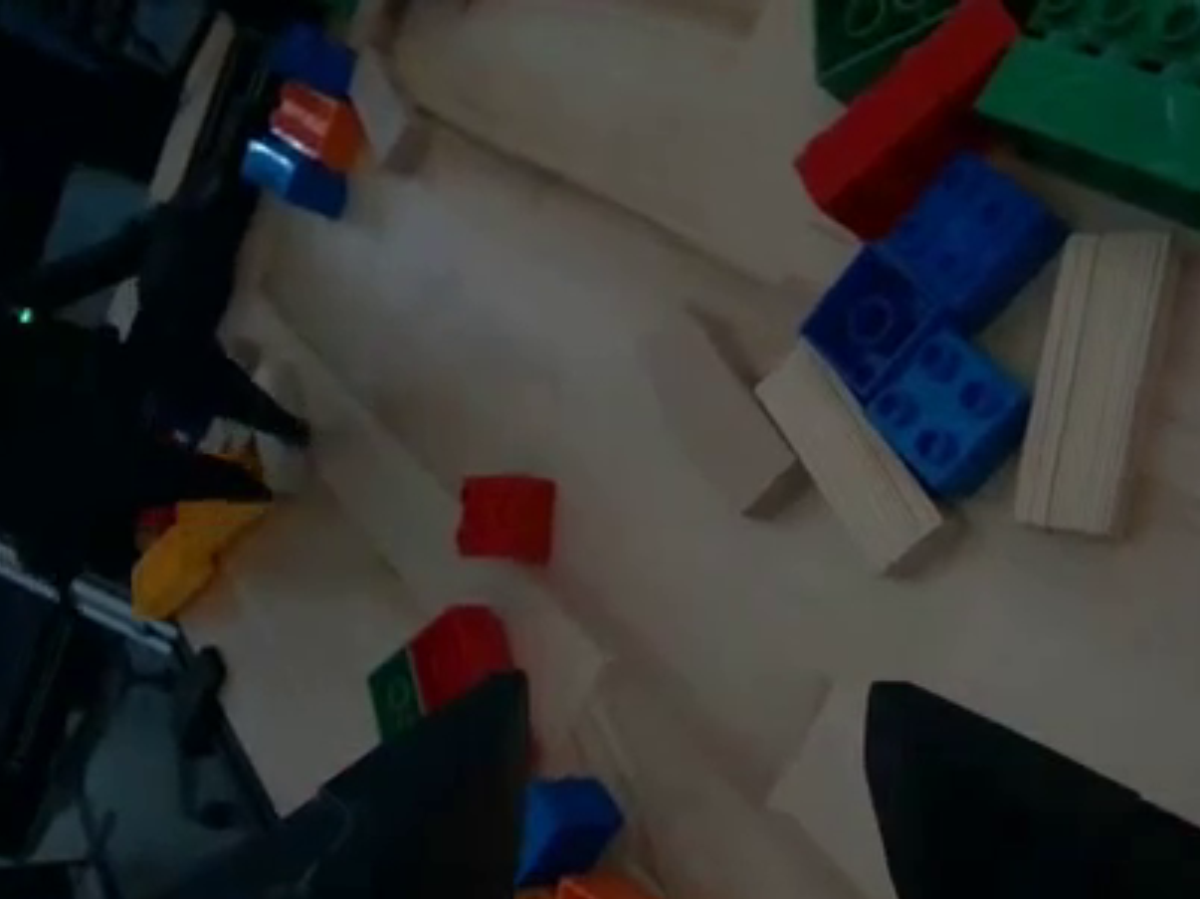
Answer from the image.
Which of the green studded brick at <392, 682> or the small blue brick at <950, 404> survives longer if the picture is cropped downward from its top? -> The green studded brick
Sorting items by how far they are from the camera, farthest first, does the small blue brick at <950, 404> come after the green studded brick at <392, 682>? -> Yes
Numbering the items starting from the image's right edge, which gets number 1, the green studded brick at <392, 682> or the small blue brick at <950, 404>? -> The small blue brick
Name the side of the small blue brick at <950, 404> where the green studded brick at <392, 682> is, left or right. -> Left
